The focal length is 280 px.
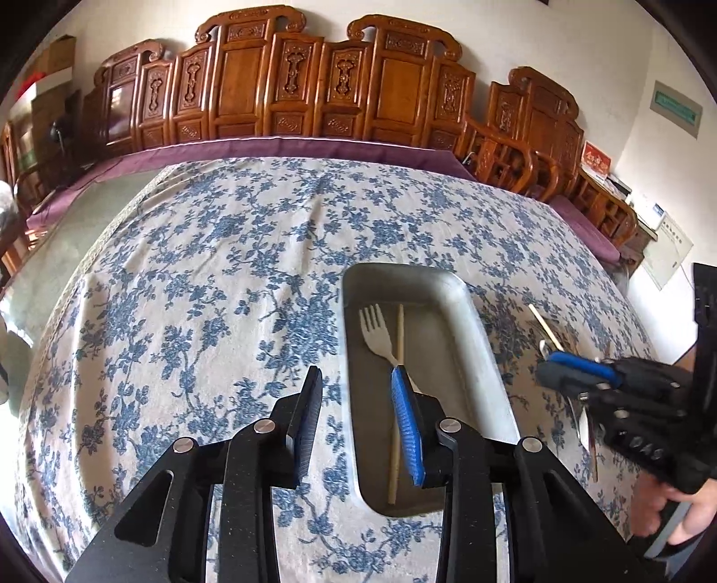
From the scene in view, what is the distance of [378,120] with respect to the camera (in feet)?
3.291

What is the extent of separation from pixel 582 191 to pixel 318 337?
1714 millimetres

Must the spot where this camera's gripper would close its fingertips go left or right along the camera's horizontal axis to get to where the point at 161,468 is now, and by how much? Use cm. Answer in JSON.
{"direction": "left", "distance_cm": 5.4}

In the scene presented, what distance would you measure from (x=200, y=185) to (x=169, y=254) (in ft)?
0.684

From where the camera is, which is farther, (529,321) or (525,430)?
(529,321)

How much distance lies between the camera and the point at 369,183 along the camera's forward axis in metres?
0.489

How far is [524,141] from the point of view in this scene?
105.2 centimetres

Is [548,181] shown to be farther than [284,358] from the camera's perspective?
Yes

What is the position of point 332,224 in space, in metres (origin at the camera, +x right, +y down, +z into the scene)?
(-0.036, -0.116, 0.381)

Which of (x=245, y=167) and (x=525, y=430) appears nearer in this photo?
(x=525, y=430)

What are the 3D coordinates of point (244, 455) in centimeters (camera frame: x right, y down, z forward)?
(-3.1, 4.1, 6.3)

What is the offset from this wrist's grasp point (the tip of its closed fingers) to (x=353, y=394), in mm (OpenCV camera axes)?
(-3, 40, 93)

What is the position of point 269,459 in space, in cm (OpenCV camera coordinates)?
(-2.5, 4.4, 6.7)

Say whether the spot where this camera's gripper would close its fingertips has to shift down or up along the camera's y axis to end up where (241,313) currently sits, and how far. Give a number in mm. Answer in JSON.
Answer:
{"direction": "up", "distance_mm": 27}

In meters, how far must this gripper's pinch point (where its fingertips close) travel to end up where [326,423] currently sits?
0.098

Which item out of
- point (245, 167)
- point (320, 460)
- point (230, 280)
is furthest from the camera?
point (245, 167)

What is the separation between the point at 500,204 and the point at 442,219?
0.756 ft

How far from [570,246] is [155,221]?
33.38 inches

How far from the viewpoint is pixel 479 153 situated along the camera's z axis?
91.5cm

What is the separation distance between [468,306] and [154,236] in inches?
16.71

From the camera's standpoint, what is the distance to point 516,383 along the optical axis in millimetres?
250

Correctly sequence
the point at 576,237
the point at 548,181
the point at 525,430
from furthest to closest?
the point at 548,181 → the point at 576,237 → the point at 525,430

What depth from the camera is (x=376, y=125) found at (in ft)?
3.329

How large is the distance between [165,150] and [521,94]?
5.641 ft

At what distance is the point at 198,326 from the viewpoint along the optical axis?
0.790 ft

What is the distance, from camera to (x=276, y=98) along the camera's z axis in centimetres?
89.3

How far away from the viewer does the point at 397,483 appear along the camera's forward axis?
0.580 feet
